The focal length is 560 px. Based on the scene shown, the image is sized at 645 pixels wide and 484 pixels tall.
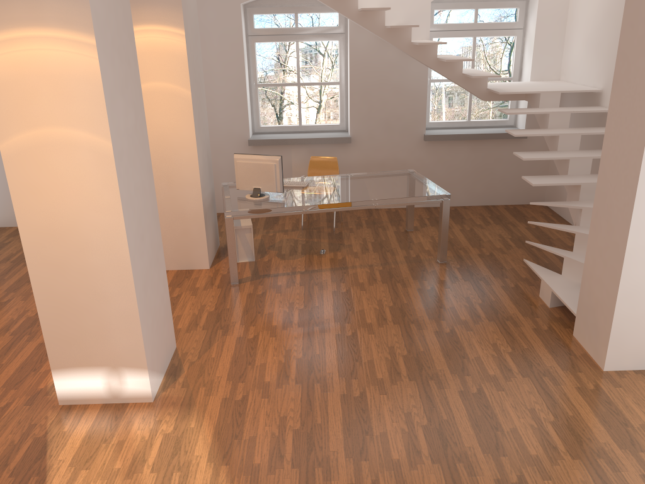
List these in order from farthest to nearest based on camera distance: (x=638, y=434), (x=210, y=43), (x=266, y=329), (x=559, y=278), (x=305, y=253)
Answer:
(x=210, y=43), (x=305, y=253), (x=559, y=278), (x=266, y=329), (x=638, y=434)

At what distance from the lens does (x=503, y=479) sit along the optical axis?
3.05 meters

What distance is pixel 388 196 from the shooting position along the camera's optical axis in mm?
5538

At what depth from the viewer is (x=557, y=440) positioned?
10.9ft

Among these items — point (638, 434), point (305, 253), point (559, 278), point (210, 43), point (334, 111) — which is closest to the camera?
point (638, 434)

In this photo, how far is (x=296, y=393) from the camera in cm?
382

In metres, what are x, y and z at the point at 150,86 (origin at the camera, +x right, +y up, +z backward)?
(-1.60, 1.45, -5.18)

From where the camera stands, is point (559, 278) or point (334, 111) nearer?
point (559, 278)

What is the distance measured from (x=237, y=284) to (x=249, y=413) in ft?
6.56

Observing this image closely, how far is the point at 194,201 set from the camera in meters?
5.58

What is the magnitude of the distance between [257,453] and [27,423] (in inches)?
61.1

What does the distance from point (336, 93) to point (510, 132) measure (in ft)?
13.2

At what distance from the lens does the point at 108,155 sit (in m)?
3.16

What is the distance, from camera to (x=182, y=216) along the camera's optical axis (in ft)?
18.5

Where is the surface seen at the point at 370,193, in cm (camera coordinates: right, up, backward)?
(49, 49, -566)

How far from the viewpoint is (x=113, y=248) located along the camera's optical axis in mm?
3365

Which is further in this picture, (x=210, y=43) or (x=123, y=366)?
(x=210, y=43)

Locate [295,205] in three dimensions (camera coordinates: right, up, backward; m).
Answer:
(-0.26, 0.35, -5.33)

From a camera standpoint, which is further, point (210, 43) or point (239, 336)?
point (210, 43)

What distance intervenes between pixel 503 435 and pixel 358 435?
0.88 m

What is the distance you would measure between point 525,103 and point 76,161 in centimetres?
590

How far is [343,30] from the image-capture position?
7.14m

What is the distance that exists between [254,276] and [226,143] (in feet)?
7.91
